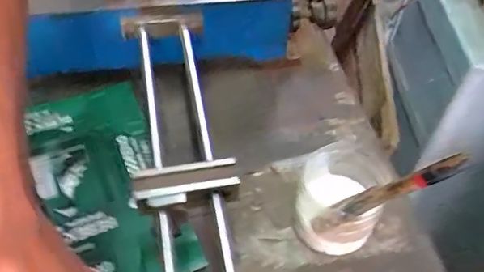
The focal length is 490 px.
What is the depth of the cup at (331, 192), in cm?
51.1
